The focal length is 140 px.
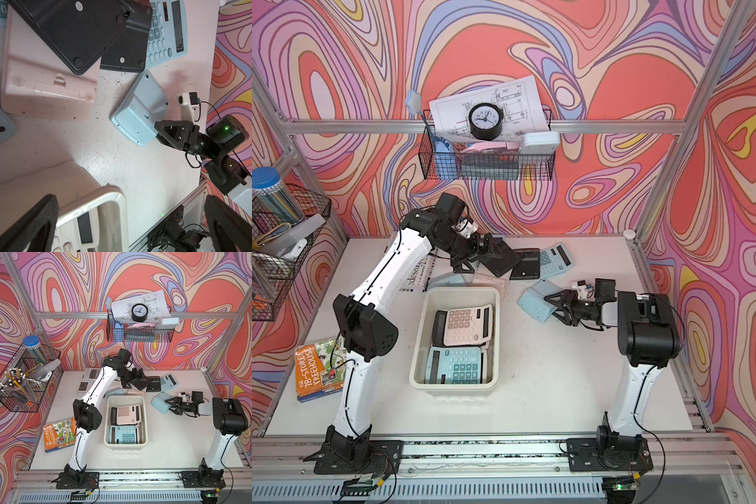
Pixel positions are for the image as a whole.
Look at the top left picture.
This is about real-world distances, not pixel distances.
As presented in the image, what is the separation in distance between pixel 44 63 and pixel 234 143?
393 mm

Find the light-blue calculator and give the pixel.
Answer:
(140, 109)

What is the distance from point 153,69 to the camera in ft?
1.136

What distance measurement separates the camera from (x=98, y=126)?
29.9cm

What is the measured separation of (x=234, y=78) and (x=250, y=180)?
0.382m

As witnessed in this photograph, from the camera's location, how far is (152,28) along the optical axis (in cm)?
30.0

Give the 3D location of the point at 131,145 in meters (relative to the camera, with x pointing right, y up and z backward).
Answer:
(0.017, -0.047, -0.360)

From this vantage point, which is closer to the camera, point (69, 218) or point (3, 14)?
point (69, 218)

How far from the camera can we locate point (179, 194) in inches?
21.78

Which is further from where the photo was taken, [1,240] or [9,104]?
[9,104]

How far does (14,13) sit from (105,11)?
0.362 feet

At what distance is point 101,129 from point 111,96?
0.069 m

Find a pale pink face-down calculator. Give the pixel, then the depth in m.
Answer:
(45, 87), 0.199 m

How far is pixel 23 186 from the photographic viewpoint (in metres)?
0.213

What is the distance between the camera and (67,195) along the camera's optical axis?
0.173 m

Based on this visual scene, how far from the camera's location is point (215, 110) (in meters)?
0.588

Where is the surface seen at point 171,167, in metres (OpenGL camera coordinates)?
(0.161, -0.137, -0.483)

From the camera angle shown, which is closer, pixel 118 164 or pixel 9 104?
pixel 9 104

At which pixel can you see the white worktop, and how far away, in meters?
(110, 163), 0.335 meters

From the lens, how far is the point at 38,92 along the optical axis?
0.198 m
